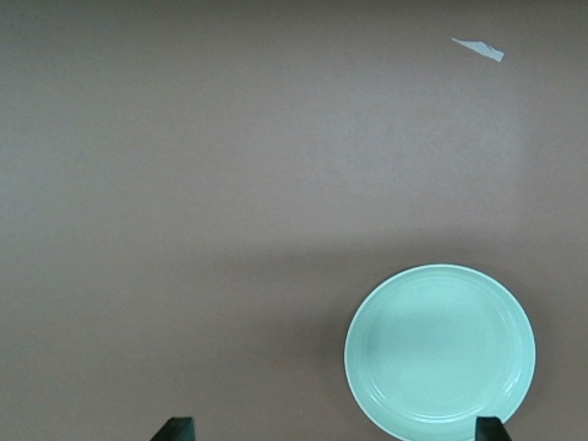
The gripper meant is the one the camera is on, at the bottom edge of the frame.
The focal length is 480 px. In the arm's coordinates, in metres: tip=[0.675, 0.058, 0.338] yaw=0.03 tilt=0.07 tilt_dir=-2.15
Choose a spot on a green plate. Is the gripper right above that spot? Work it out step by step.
Green plate: pixel (441, 355)
Going straight down, the gripper lands at: (370, 258)
Error right in the image ≈ 0.075 m
Error up in the image ≈ -0.107 m
Image right, in the arm's axes = (cos(yaw), sin(yaw)) = (cos(0.03), sin(0.03)) = (1.000, 0.030)
Image up, in the arm's axes = (-sin(yaw), cos(yaw)) = (-0.030, 1.000)
Move = error right · image right + error up · image up = 0.075 · (1.000, 0.030) + (-0.107) · (-0.030, 1.000) = (0.078, -0.105) m
Target = tip + move = (0.675, 0.058) + (0.078, -0.105) = (0.753, -0.047) m
Length of the move = √(0.078² + (-0.105)²) = 0.131 m
Lined up (within 0.02 m)? 0.131 ≥ 0.02, so no
